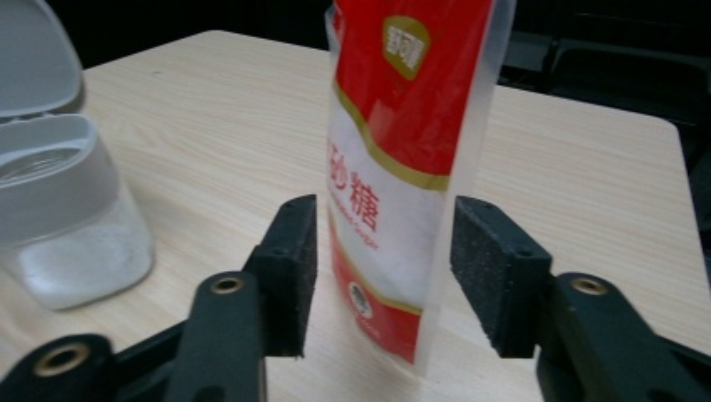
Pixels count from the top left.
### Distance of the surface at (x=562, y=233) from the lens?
approx. 0.298 m

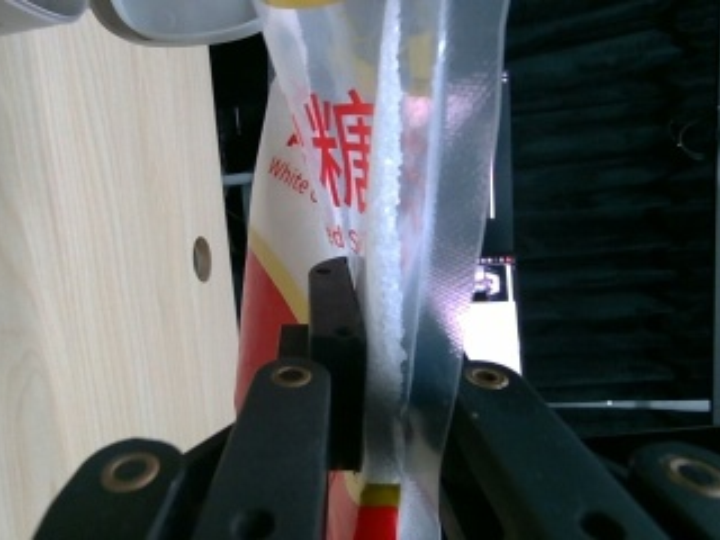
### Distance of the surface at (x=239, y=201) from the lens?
approx. 1.818 m

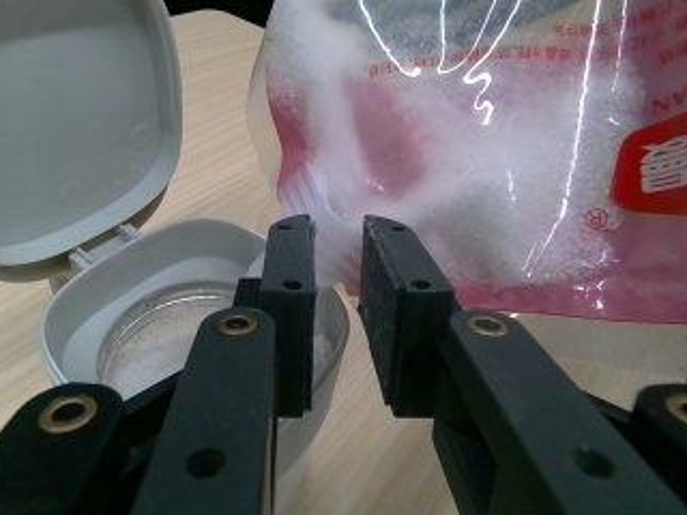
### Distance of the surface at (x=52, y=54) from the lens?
approx. 0.111 m

